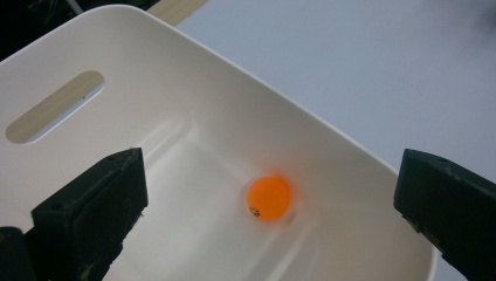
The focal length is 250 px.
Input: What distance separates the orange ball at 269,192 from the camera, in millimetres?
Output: Around 250 millimetres
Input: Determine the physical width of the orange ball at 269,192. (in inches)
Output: Around 1.7 inches
